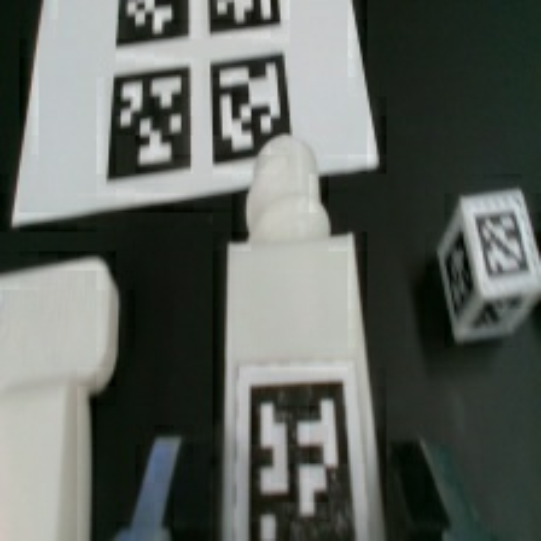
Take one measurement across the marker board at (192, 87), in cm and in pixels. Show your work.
True size: about 20.8 cm
Edges: (27, 114), (361, 61)
Size in pixels = sqrt((361 - 27)^2 + (114 - 61)^2) = 338 px
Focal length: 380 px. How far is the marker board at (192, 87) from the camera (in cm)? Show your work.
Depth = focal length * true size / size in pixels = 380 * 20.8 / 338 = 23.4 cm
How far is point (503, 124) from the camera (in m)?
0.23
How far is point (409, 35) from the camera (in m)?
0.25
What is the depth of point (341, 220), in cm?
21.5
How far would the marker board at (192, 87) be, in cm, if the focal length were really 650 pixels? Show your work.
Depth = focal length * true size / size in pixels = 650 * 20.8 / 338 = 40.0 cm
